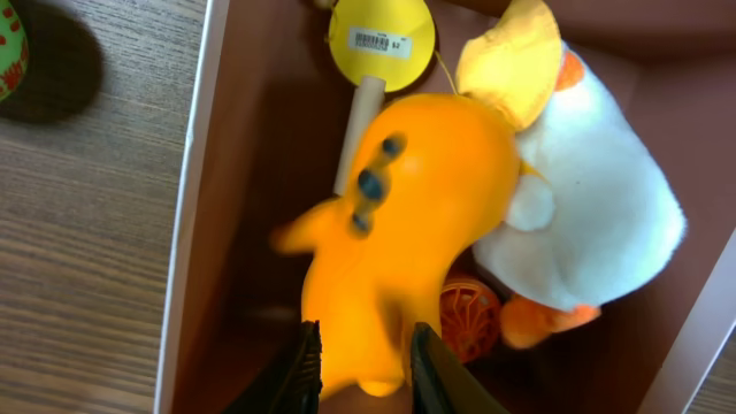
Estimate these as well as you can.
The camera sees the box at [625, 366] at a depth of 16.3 centimeters.
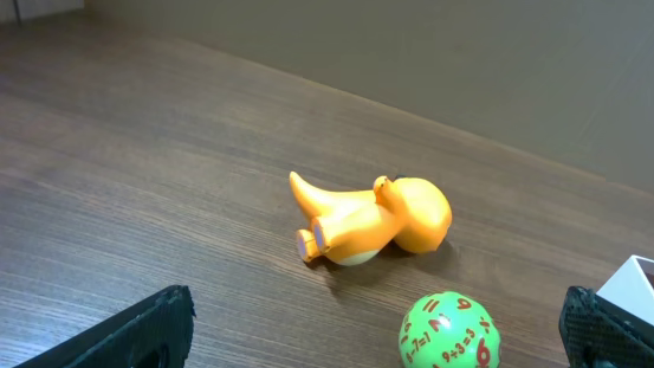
The camera sees the green ball at [447, 331] at a depth of 22.8 centimeters.
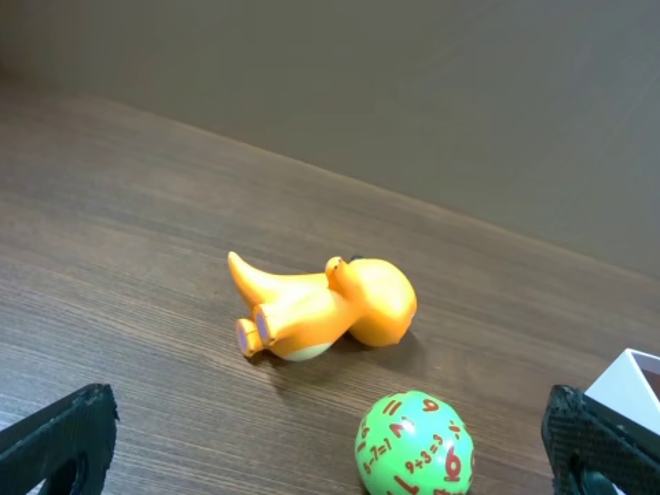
The camera sees the green ball at [415, 459] at a depth of 22.3 centimeters.
